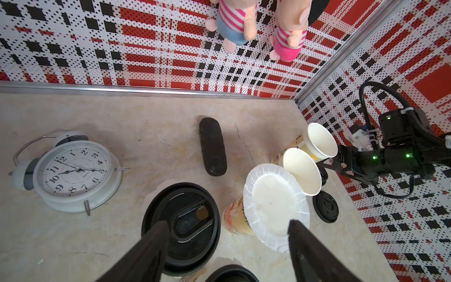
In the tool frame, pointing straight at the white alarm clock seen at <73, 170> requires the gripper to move down.
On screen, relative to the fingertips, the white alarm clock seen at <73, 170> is higher.
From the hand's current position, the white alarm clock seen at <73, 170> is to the left.
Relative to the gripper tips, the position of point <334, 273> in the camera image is lower.
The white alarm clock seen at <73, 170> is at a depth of 10.6 inches.
